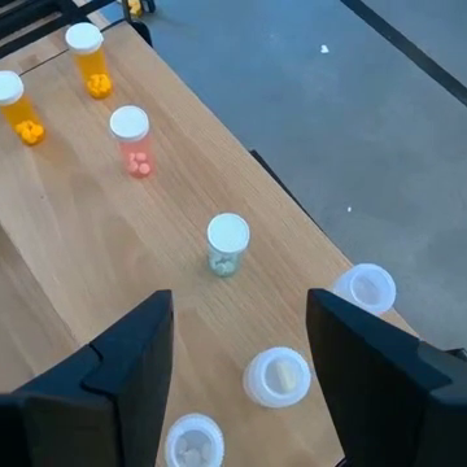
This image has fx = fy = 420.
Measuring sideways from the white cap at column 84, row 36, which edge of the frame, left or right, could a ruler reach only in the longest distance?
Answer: right
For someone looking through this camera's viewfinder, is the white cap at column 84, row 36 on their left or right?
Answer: left
